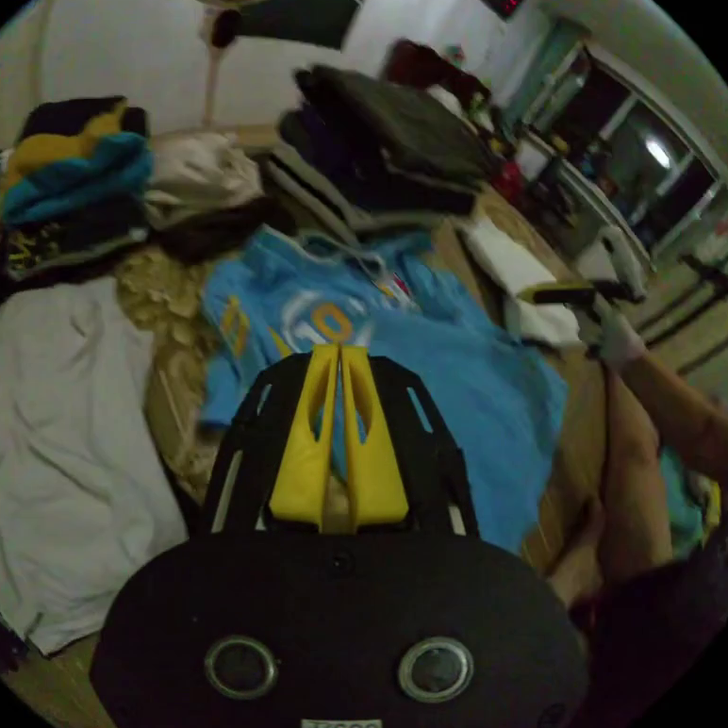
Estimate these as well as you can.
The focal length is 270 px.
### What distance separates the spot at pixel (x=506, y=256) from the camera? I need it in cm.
I'd estimate 65.8 centimeters.

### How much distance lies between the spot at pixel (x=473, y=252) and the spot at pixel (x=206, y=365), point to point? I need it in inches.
roughly 26.8 inches

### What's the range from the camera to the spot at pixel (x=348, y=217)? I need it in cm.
It's about 44.9 centimeters away.

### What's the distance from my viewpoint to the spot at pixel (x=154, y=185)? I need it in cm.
Approximately 29.6 centimeters.

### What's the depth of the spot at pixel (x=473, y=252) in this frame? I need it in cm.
It's about 65.0 centimeters away.

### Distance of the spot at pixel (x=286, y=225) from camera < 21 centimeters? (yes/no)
no

